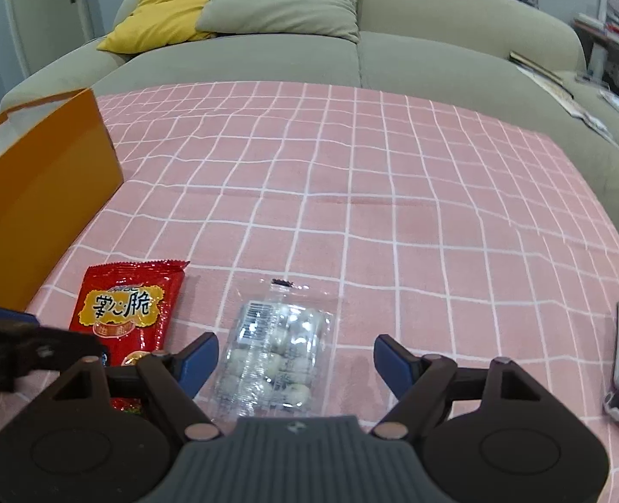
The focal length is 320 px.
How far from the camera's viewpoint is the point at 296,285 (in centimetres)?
21.2

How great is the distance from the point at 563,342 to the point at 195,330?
0.262 metres

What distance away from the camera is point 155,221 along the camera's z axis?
256mm

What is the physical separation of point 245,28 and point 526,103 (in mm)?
707

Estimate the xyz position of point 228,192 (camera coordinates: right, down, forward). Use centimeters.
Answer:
(-7.1, -5.3, 27.8)

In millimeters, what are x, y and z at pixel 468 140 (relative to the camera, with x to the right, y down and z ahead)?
(201, -141, 356)

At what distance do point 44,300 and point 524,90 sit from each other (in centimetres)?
89.2

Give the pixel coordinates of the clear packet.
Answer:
[276, 352]

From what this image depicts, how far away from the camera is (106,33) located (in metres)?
1.092

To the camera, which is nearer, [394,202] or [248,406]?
[248,406]

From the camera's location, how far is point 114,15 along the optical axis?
3.332 feet

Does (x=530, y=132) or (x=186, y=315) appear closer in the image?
(x=186, y=315)

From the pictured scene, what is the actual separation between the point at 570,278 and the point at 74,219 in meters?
0.447

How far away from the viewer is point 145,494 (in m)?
0.035

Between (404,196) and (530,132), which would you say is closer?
(404,196)

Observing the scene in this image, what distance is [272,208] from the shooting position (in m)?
0.263

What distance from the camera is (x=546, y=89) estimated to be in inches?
22.90

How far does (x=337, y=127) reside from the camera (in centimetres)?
35.9
